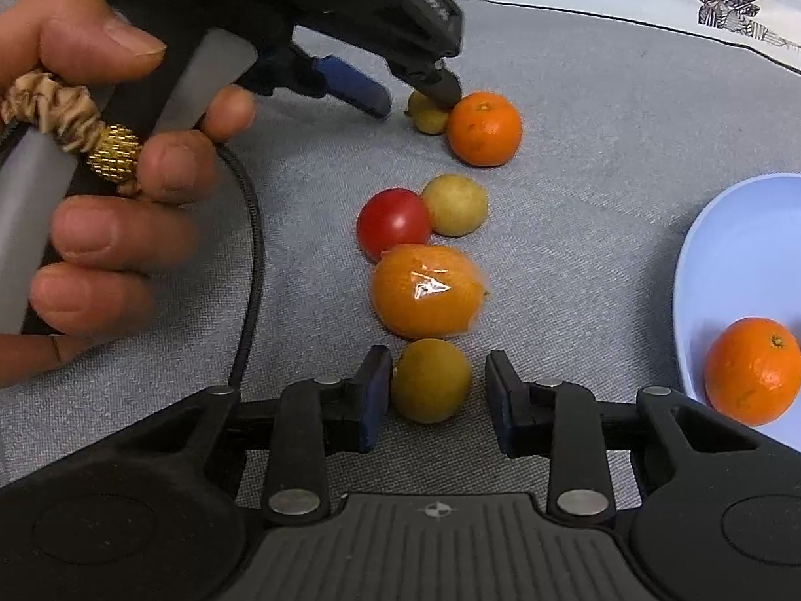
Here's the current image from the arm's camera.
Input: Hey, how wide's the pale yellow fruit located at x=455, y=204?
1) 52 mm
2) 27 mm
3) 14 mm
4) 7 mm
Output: 2
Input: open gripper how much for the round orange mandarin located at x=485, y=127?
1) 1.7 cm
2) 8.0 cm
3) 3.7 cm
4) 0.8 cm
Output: 3
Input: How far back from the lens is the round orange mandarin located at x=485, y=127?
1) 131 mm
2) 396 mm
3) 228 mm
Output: 3
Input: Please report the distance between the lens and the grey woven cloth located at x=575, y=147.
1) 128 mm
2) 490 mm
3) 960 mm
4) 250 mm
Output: 4
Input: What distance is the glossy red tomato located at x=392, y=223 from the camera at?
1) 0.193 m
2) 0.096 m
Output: 1
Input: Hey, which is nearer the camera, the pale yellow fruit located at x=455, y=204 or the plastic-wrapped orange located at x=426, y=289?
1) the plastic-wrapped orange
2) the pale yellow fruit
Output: 1
